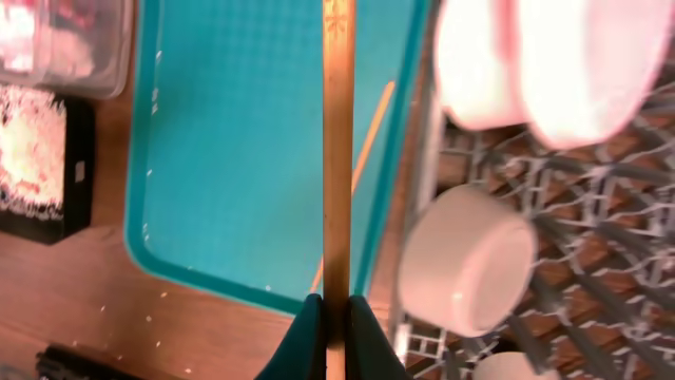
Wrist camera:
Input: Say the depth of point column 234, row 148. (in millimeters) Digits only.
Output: 380
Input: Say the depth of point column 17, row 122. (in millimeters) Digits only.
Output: 436
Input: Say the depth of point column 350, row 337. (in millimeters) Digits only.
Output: 74
